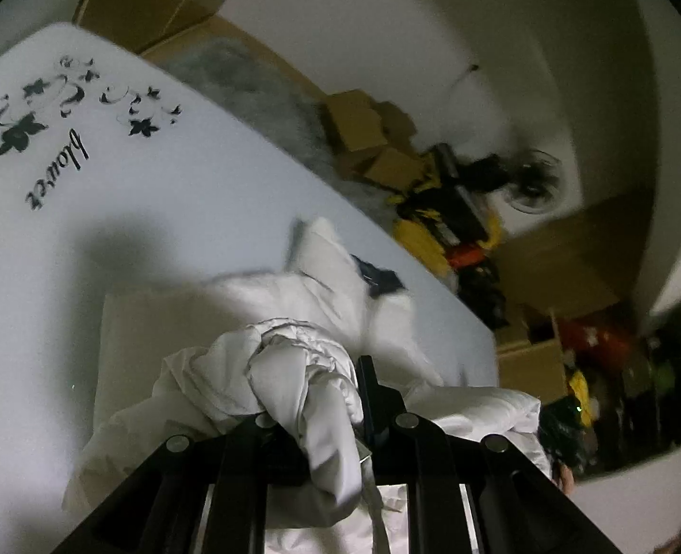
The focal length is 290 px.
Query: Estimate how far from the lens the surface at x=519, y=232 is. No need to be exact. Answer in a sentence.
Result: The depth of the surface at x=519, y=232 is 214 cm.
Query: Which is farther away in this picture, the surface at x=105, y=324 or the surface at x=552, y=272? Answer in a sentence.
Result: For the surface at x=105, y=324 versus the surface at x=552, y=272, the deeper object is the surface at x=552, y=272.
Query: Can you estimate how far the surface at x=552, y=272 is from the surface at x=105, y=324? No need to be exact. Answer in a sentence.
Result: Between the surface at x=105, y=324 and the surface at x=552, y=272, the distance is 245 cm.
